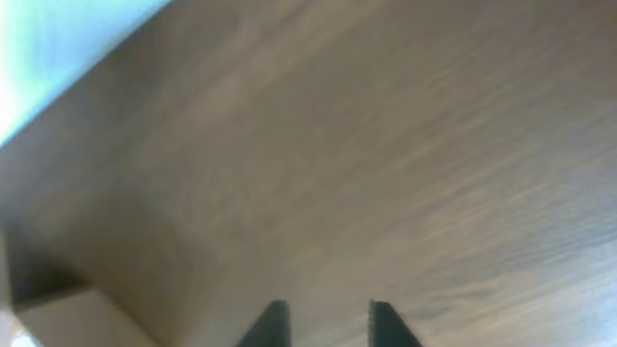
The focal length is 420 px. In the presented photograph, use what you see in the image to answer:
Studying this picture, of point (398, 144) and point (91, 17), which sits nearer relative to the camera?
point (398, 144)

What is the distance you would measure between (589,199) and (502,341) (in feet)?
0.458

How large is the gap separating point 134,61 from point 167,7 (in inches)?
2.93

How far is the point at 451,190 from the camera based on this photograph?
1.180 ft

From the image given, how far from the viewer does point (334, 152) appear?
39.9 centimetres

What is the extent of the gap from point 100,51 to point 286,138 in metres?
0.262

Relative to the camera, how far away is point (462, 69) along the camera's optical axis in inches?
13.93

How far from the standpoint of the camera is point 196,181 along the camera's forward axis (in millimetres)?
459

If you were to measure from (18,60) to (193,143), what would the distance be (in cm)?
20.7

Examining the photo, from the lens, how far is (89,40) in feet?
1.558

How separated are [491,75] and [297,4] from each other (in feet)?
0.652

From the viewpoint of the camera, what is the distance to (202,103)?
45.5 centimetres

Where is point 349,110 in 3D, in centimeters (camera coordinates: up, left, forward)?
(6.0, -4.0, 39.3)

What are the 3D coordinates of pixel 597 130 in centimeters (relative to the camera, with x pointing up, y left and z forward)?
(3.4, -23.2, 31.7)

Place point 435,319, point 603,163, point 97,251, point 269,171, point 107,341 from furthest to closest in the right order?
point 97,251 > point 107,341 > point 269,171 > point 435,319 > point 603,163

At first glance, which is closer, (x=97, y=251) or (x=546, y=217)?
(x=546, y=217)

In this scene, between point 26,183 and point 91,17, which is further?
point 26,183

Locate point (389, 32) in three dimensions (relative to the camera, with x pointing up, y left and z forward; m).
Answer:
(0.130, -0.075, 0.377)

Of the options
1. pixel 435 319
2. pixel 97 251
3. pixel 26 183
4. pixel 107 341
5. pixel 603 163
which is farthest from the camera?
pixel 26 183

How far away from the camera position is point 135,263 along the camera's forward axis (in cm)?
49.4

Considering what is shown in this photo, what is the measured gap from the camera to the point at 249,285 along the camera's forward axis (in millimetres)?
438

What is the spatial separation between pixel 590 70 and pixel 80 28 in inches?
19.59

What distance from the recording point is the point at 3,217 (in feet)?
1.899
